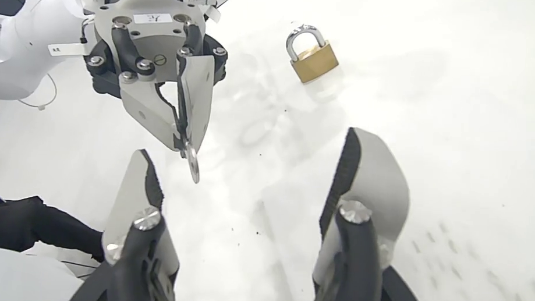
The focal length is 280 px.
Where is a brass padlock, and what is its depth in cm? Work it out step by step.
Position in the image: (317, 60)
Endpoints: (291, 61), (326, 41)
Apparent span = √((326 - 291)² + (61 - 41)²) = 40 px
Actual span ≈ 4.1 cm
Distance from the camera = focal length × actual span / apparent span = 280 × 4.1 / 40 = 28.7 cm
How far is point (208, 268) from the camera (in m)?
0.27
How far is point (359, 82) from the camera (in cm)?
28.0
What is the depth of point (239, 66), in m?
0.41
